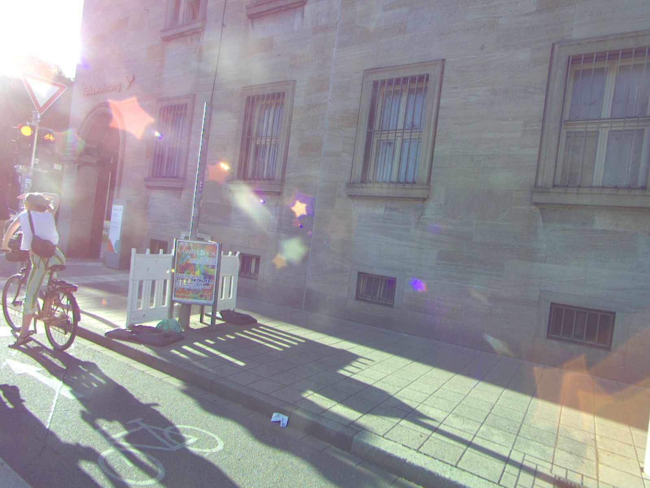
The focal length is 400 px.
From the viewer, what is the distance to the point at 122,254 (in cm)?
1160

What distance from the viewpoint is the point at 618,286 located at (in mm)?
5465

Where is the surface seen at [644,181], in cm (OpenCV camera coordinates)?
(460, -86, 563)

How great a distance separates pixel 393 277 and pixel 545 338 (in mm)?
2615

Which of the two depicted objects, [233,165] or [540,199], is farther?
[233,165]

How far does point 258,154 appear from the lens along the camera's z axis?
31.6 ft

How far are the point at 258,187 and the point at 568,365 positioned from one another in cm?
683

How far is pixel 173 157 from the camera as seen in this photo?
11.6 m

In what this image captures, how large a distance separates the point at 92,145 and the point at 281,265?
9.68 metres

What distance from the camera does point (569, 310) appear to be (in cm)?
586

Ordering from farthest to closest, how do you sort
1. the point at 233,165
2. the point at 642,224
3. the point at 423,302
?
1. the point at 233,165
2. the point at 423,302
3. the point at 642,224

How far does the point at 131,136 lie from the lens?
40.3 ft

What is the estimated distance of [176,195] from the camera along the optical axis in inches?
430

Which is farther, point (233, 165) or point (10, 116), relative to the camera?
point (10, 116)

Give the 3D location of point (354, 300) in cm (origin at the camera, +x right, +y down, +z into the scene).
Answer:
(57, 106, 775)

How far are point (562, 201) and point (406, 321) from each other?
310 cm

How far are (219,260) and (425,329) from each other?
3.64 meters

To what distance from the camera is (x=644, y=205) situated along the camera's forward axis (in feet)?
17.4

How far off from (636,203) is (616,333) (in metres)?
1.75

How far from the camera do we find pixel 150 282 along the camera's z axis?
5544 mm

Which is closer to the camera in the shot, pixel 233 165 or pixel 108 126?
pixel 233 165

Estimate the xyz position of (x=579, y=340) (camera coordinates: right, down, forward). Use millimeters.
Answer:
(3753, 1368, 5745)

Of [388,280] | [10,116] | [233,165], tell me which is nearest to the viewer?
[388,280]
